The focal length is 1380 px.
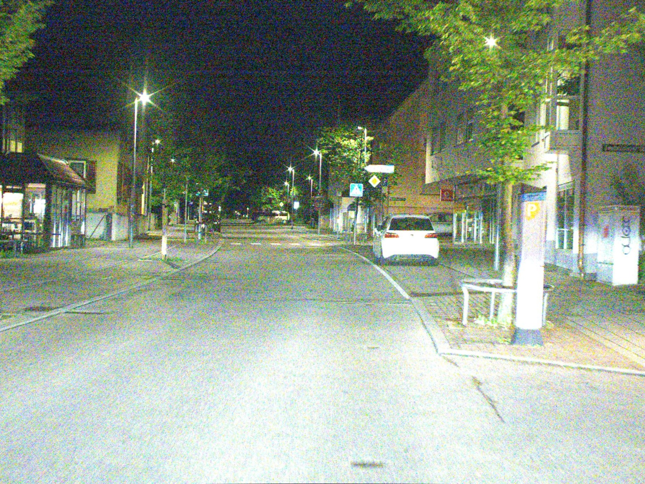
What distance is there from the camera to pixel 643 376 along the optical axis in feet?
44.7

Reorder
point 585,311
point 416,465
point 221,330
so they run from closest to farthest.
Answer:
point 416,465
point 221,330
point 585,311

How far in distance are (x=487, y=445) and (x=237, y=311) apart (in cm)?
1264

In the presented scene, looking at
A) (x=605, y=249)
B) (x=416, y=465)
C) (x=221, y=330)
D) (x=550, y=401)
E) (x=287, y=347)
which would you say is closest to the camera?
(x=416, y=465)

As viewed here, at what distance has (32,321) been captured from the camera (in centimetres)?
1913

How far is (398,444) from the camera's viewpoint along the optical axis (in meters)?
9.59

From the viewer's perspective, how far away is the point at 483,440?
9744 millimetres

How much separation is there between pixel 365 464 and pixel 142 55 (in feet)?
195

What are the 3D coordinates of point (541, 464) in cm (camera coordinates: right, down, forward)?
(139, 140, 881)

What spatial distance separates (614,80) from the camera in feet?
101

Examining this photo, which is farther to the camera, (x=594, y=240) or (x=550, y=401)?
(x=594, y=240)

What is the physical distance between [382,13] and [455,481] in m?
11.0

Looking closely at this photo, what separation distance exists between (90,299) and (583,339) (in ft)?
32.2

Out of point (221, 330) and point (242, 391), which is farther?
point (221, 330)

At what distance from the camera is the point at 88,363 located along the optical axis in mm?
14461

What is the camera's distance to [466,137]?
61.2 m

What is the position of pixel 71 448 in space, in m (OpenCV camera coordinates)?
(-1.70, 1.39, 9.35)

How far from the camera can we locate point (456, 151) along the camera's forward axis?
6366 centimetres

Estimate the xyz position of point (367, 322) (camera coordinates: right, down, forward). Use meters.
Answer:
(0.65, 1.15, 19.89)

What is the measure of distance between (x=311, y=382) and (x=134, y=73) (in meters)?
54.2

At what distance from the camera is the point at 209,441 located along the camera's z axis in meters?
9.63

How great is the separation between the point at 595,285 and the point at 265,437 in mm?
19902

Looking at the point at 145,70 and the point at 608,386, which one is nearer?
the point at 608,386
